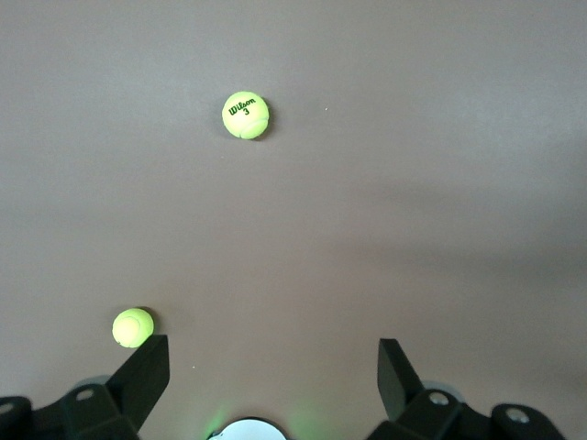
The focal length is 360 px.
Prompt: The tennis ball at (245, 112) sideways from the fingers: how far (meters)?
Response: 0.063 left

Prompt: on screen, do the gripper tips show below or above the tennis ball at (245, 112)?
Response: Below.

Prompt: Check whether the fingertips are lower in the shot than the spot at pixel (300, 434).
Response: No.

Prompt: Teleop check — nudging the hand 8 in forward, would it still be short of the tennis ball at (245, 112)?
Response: Yes.

